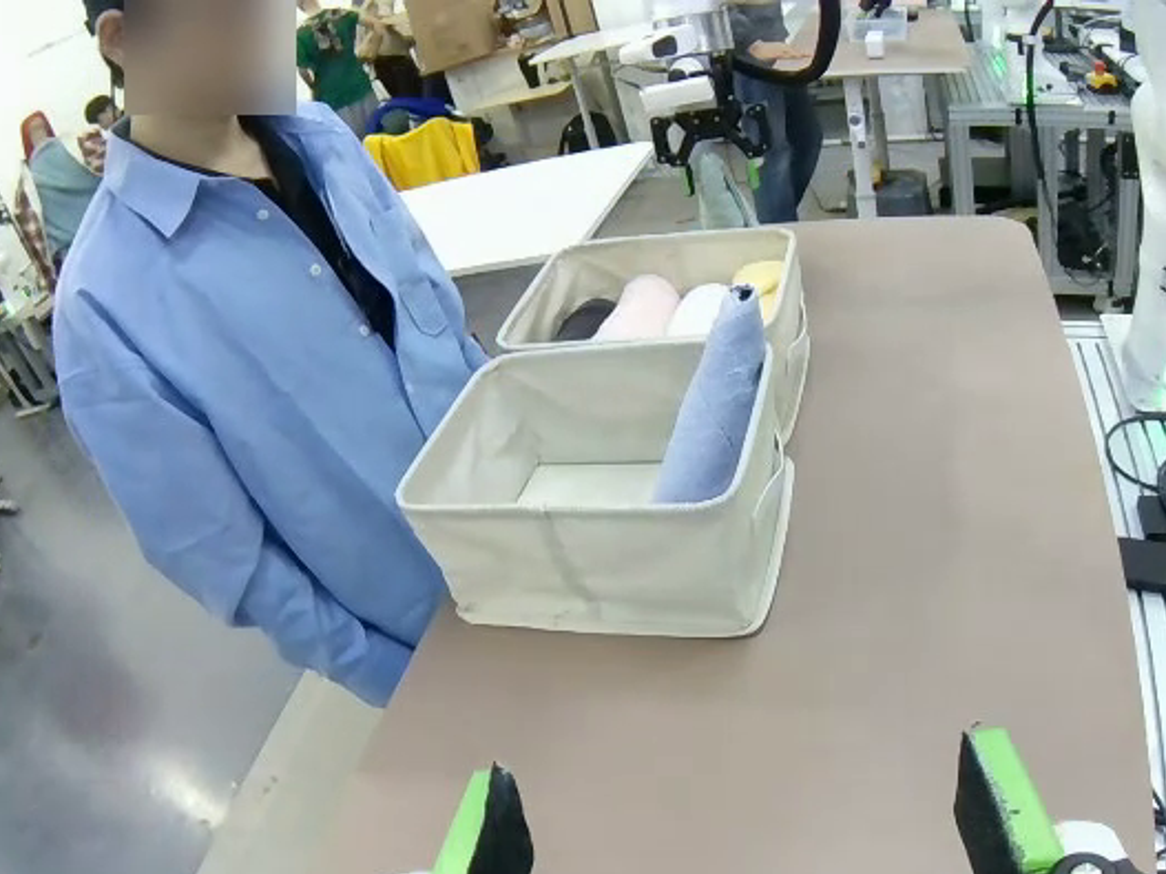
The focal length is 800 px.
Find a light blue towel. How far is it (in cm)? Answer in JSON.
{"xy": [713, 419], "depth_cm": 62.9}
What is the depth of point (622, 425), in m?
0.777
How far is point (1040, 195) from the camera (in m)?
2.113
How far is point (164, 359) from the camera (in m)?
0.523
